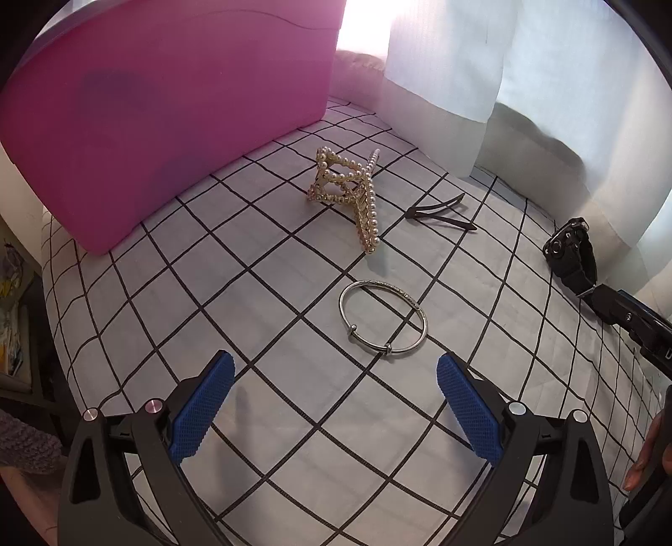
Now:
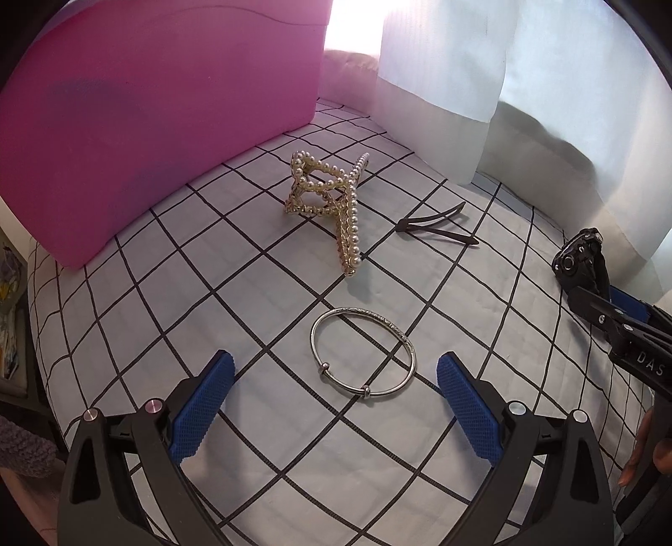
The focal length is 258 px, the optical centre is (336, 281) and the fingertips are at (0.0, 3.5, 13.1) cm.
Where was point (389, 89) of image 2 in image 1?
[395, 89]
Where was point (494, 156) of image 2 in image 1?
[491, 152]
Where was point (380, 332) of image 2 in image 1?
[396, 301]
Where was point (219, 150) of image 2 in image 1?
[239, 144]
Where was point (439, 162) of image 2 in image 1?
[440, 158]
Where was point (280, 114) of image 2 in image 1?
[295, 111]
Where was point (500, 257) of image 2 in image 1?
[496, 241]
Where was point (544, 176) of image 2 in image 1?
[537, 170]
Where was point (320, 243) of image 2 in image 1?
[341, 227]
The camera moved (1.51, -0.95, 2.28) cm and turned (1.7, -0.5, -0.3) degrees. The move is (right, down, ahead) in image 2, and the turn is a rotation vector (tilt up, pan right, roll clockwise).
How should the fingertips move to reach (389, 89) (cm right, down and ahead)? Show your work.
Same point in image 1: (395, 89)
Lens distortion: too large to triangulate
Depth by eye ≈ 21.0 cm
Right of the camera ≈ 5.5 cm
Down from the camera ≈ -20.0 cm
Offset = (right, down, depth) − fingertips = (5.5, -20.0, 21.0) − (0.0, 3.5, 13.1) = (5.5, -23.5, 7.9) cm
Between the fingers? no
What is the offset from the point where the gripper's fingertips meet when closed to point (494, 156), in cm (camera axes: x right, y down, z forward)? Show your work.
Same point in image 1: (491, 152)
Lens distortion: too large to triangulate
Depth by eye ≈ 21.7 cm
Right of the camera ≈ 17.2 cm
Down from the camera ≈ -13.6 cm
Offset = (right, down, depth) − fingertips = (17.2, -13.6, 21.7) − (0.0, 3.5, 13.1) = (17.2, -17.1, 8.6) cm
Between the fingers? no
